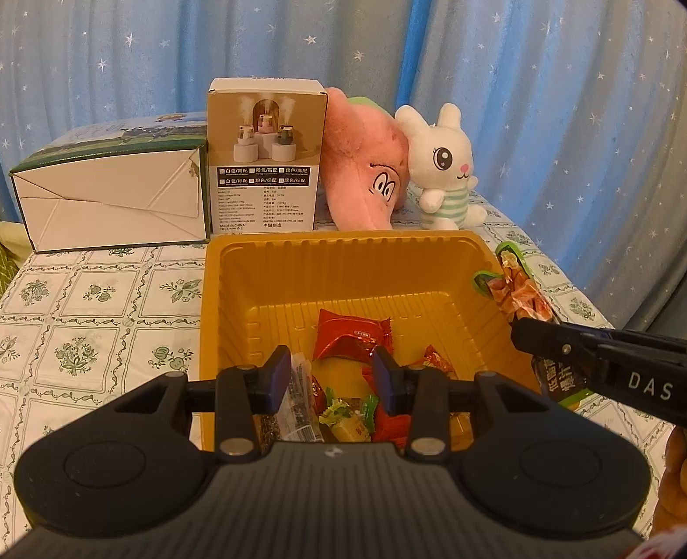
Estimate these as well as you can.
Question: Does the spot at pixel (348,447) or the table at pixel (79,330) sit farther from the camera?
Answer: From the camera's viewpoint, the farther of the spot at pixel (348,447) and the table at pixel (79,330) is the table at pixel (79,330).

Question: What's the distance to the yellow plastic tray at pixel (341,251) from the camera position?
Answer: The yellow plastic tray at pixel (341,251) sits 29.5 centimetres from the camera.

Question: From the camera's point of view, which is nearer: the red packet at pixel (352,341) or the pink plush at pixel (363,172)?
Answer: Comparing how far the red packet at pixel (352,341) and the pink plush at pixel (363,172) are from the camera, the nearer is the red packet.

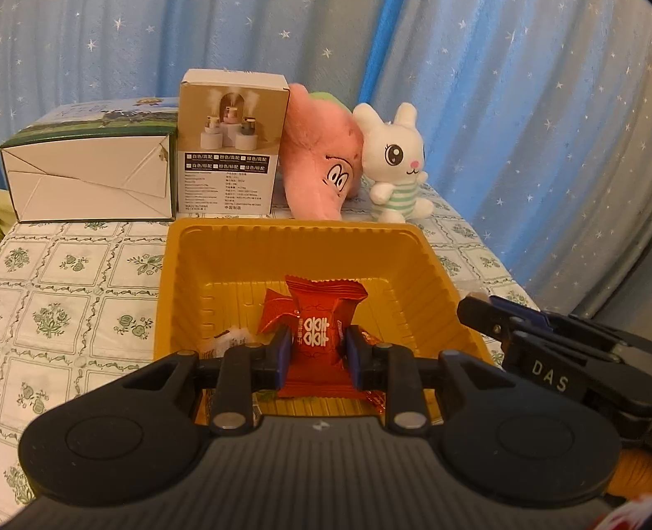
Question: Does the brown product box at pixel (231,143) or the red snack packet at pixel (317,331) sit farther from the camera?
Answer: From the camera's viewpoint, the farther of the brown product box at pixel (231,143) and the red snack packet at pixel (317,331) is the brown product box.

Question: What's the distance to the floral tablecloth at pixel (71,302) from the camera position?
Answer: The floral tablecloth at pixel (71,302) sits 24.1 centimetres from the camera.

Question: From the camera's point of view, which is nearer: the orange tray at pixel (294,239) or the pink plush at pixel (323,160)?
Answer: Comparing how far the orange tray at pixel (294,239) and the pink plush at pixel (323,160) are from the camera, the nearer is the orange tray.

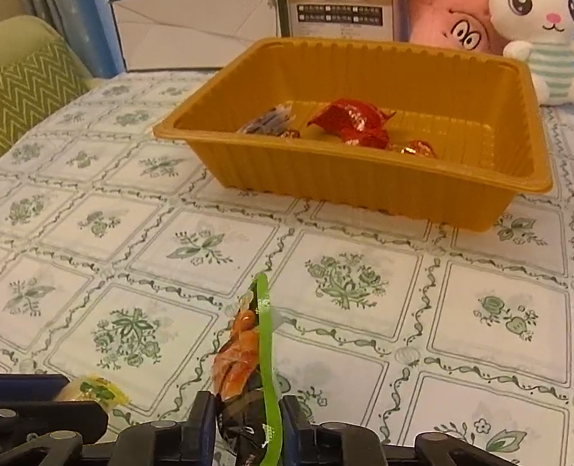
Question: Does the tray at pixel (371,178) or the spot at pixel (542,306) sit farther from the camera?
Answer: From the camera's viewpoint, the farther of the tray at pixel (371,178) and the spot at pixel (542,306) is the tray at pixel (371,178).

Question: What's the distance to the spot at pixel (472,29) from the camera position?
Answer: The spot at pixel (472,29) sits 48.3 centimetres from the camera.

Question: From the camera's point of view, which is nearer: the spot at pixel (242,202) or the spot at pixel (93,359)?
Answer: Comparing how far the spot at pixel (242,202) and the spot at pixel (93,359) are from the camera, the nearer is the spot at pixel (93,359).

